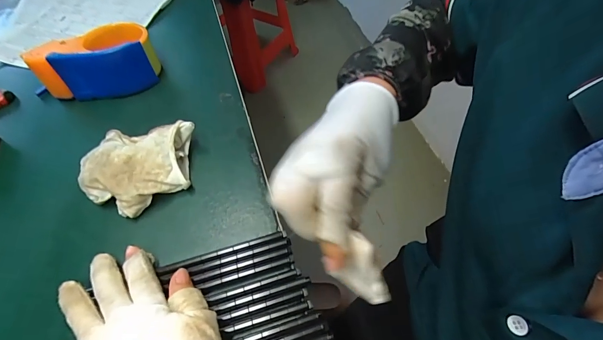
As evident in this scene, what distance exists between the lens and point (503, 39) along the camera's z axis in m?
0.23

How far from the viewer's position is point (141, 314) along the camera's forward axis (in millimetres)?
223

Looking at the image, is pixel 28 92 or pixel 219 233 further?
pixel 28 92

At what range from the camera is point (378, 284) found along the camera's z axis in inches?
8.02

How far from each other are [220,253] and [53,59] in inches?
11.98

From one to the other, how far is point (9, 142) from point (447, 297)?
20.38 inches

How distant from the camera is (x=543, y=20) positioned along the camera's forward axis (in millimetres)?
205

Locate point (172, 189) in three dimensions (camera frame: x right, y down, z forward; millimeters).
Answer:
(-125, 19, 304)

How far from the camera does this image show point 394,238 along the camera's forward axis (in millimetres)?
509

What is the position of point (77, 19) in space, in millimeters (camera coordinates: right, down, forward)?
(-364, -245, 511)

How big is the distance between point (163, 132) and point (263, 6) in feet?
5.16

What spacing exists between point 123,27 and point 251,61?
1.37 metres

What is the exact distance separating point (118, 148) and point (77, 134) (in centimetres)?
11.1

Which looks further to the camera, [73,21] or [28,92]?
[73,21]

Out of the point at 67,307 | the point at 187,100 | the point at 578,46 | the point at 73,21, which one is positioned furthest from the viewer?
the point at 73,21

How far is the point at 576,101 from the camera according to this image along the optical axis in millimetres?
163

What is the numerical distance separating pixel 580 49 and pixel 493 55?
57 millimetres

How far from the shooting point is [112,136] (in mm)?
334

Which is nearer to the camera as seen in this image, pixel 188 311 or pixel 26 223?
pixel 188 311

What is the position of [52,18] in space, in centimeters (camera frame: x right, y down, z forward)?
(-41.4, -25.2, 52.3)

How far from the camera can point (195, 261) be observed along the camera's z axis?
0.26 meters

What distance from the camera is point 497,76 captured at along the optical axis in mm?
228

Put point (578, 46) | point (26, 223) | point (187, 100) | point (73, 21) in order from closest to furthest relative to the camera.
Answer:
1. point (578, 46)
2. point (26, 223)
3. point (187, 100)
4. point (73, 21)
